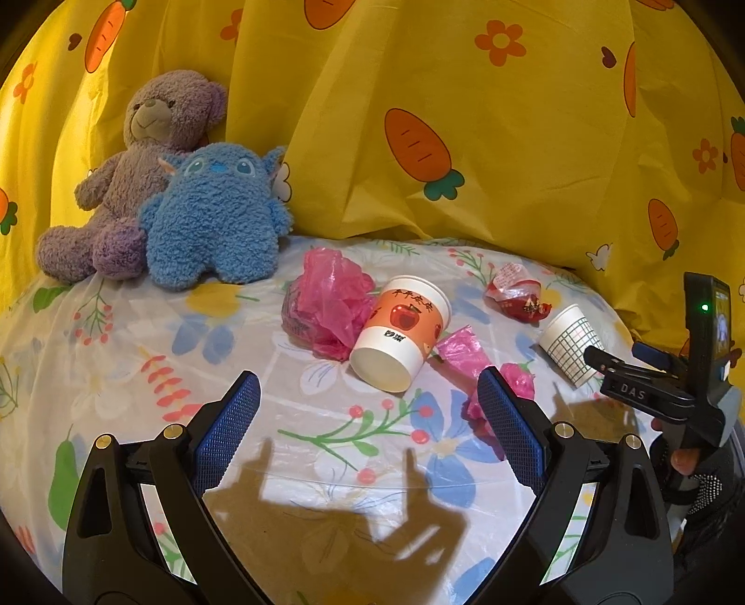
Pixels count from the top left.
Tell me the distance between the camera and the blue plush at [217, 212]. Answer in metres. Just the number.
0.272
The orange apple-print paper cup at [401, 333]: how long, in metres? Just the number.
0.100
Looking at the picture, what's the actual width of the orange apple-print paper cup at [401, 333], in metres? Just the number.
0.055
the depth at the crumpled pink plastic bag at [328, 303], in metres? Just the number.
0.211
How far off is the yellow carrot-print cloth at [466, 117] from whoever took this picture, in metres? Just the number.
0.335
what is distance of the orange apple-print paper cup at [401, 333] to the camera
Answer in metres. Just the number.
0.205
